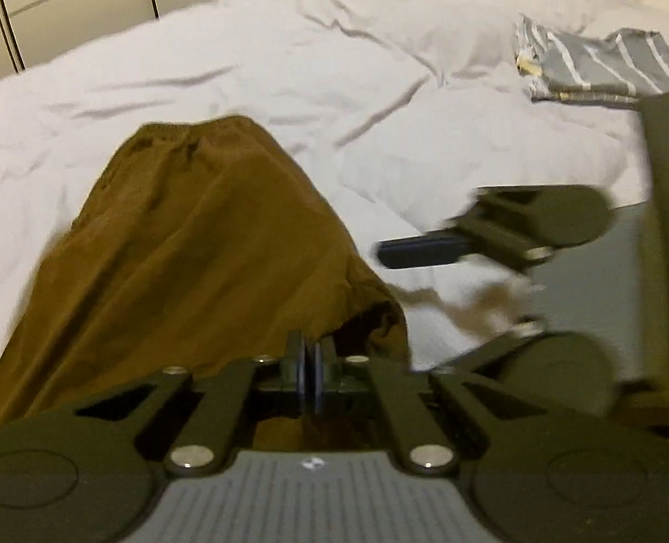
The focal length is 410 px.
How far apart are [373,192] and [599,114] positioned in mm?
355

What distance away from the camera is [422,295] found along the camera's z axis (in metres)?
0.251

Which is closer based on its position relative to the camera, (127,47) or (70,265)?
(70,265)

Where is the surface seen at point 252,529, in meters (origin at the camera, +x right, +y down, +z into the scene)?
(-0.011, 0.037, 0.049)

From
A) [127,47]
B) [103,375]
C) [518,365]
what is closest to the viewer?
[518,365]

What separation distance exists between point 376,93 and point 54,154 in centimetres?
44.4

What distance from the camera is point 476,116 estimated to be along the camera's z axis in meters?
0.443

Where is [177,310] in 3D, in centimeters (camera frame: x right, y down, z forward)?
(-9.6, 2.5, 24.0)

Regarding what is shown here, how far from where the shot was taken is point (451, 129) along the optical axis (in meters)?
0.423

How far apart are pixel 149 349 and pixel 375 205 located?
206 millimetres

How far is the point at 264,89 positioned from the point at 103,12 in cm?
171.3

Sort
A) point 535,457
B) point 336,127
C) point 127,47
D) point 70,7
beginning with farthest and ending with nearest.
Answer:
point 70,7, point 127,47, point 336,127, point 535,457

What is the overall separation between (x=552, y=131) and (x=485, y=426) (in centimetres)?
44.4

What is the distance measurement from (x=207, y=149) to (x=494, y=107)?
0.346 meters

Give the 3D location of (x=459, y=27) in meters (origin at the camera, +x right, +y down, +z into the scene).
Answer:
(0.220, -0.413, 0.593)

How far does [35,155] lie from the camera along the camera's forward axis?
0.441 metres

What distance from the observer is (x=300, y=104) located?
493mm

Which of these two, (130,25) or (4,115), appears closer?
(4,115)

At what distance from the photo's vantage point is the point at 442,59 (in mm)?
575

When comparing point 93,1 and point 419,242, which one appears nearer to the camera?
point 419,242

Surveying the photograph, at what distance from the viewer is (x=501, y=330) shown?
0.229 m

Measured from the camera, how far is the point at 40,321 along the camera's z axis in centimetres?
22.6

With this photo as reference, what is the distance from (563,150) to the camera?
378mm
